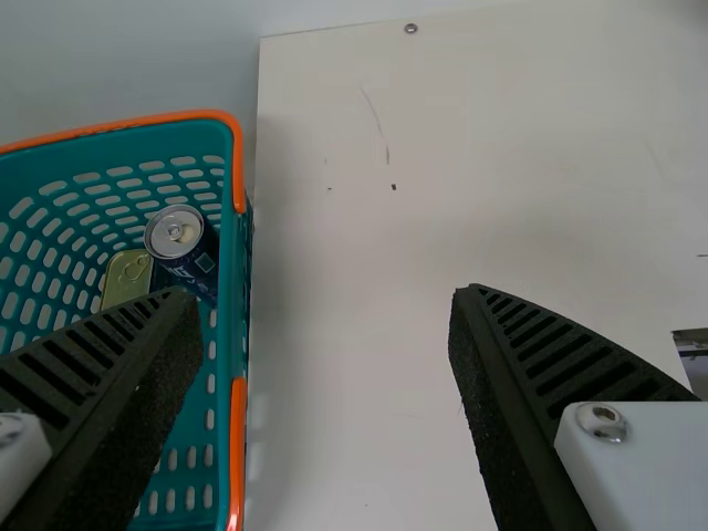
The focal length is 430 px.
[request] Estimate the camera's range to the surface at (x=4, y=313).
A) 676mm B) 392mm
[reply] B)
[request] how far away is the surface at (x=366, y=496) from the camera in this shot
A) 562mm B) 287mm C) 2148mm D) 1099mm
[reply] B)
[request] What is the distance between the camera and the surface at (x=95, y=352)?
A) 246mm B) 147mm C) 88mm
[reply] C)
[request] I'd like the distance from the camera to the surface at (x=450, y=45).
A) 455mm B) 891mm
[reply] A)
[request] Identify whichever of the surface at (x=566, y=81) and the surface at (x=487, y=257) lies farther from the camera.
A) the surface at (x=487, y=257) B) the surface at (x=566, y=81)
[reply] B)
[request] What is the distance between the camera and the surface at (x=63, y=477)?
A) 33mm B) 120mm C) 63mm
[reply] C)
